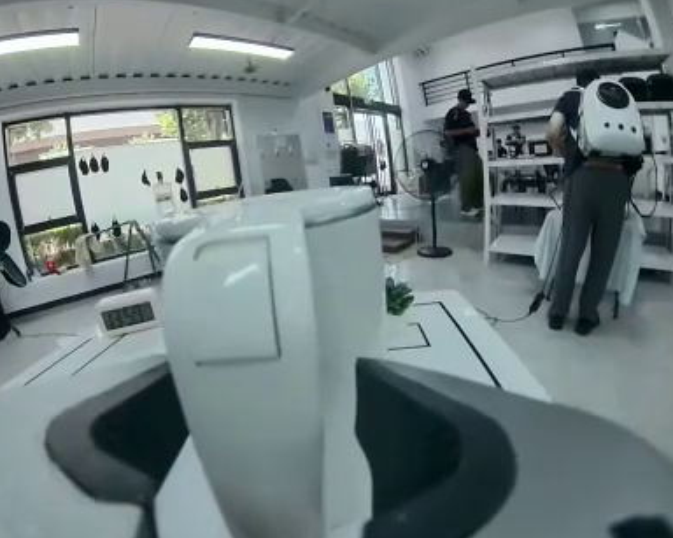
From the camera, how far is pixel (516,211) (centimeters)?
roughly 364.2 centimeters
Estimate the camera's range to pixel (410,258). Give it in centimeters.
roughly 309.0 centimeters
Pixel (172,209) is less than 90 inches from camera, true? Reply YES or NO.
NO
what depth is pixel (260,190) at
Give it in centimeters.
roughly 387.6 centimeters
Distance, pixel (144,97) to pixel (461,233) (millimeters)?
roughly 4921 millimeters
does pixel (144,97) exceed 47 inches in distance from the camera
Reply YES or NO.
YES
